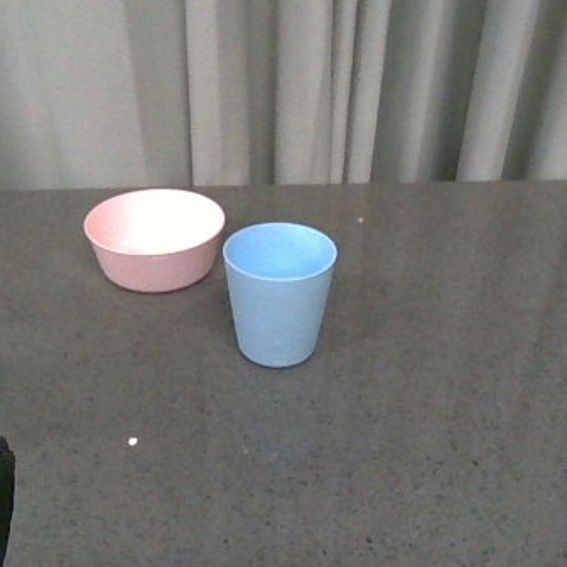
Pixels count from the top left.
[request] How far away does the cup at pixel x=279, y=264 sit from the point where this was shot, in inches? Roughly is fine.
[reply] around 19 inches
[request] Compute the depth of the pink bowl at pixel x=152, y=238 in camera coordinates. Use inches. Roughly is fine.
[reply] around 25 inches
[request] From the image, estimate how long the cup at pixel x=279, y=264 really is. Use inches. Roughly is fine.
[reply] around 4 inches
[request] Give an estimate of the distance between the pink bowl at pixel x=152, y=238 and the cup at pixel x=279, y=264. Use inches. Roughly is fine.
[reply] around 7 inches
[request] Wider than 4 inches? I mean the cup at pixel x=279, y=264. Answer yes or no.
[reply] no
